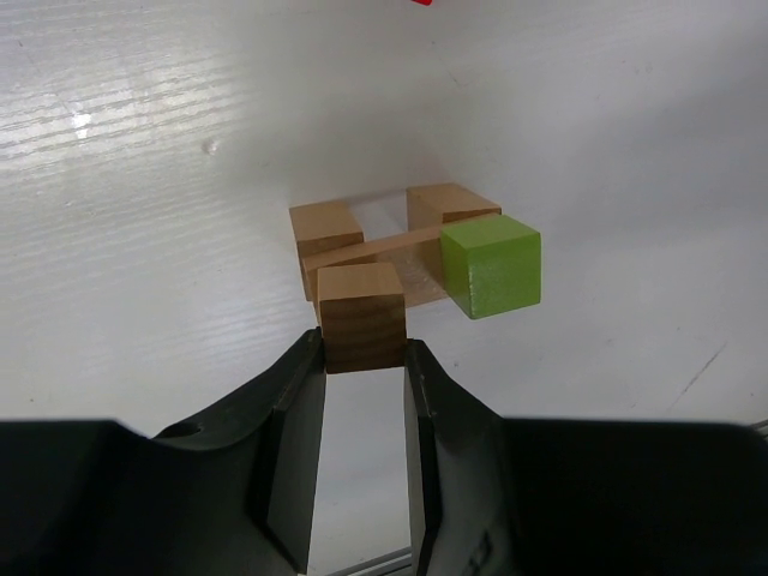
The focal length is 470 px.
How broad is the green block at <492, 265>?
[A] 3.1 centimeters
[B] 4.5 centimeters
A
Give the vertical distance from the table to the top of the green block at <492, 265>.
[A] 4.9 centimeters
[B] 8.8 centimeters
B
